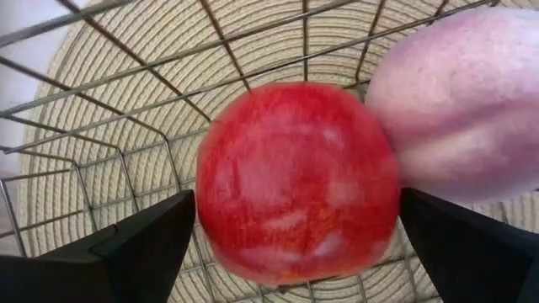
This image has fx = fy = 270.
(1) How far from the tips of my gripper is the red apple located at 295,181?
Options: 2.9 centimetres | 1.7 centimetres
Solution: 2.9 centimetres
